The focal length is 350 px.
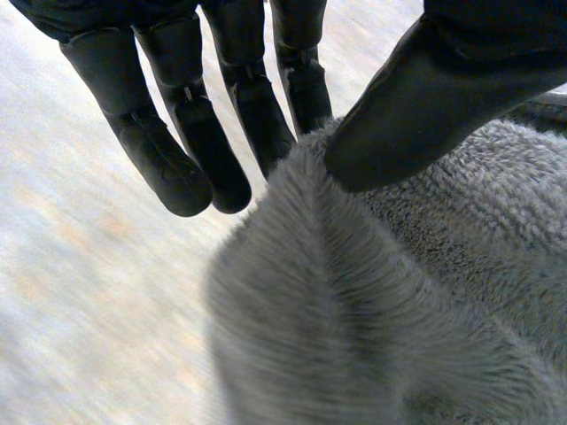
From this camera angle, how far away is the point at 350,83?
2.184 feet

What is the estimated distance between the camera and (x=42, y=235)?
50.9 centimetres

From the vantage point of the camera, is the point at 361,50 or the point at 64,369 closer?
the point at 64,369

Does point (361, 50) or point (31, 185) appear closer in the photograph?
point (31, 185)

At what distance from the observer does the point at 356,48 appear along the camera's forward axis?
679 millimetres

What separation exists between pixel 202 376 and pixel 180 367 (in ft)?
0.123

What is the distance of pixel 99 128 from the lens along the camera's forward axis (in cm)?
54.8

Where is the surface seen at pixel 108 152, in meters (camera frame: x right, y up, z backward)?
(-0.278, 0.099, -0.546)

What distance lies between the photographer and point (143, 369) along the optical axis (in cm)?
51.6

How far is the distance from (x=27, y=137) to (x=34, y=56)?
13.3cm

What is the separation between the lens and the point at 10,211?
19.85 inches

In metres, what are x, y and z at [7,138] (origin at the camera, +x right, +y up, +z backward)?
(-0.415, 0.116, -0.517)

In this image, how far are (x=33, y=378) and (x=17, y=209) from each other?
242 millimetres

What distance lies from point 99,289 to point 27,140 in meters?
0.251

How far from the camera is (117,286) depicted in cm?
52.3

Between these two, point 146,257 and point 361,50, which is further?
point 361,50

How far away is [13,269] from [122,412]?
25.9 centimetres

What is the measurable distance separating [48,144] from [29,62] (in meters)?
0.136

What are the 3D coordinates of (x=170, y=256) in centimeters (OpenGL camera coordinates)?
(-17.9, -6.4, -54.6)

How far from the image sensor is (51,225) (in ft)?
1.686

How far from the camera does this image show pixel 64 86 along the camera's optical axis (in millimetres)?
544
